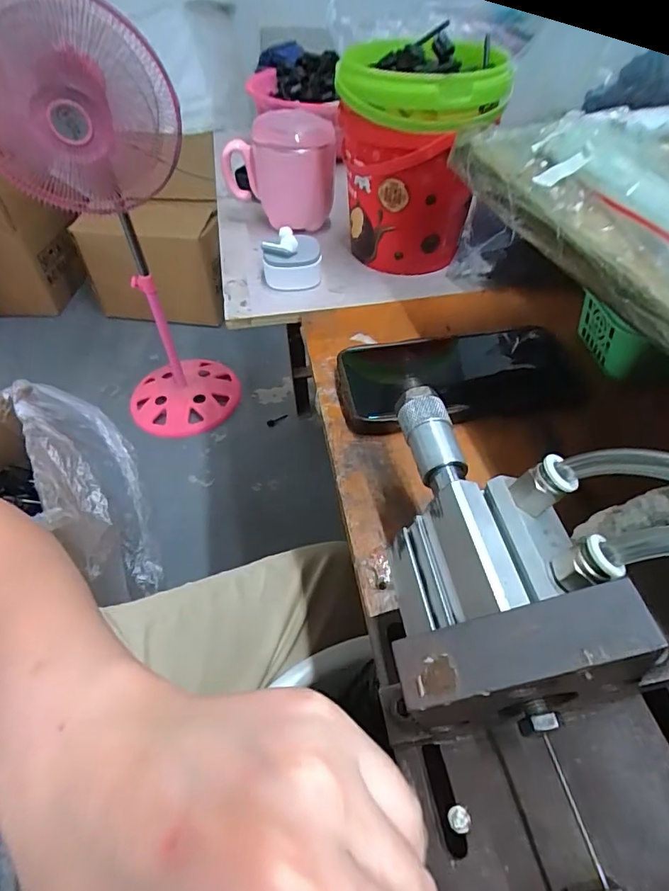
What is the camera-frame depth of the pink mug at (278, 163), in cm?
48.3
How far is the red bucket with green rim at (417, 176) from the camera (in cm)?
41.9
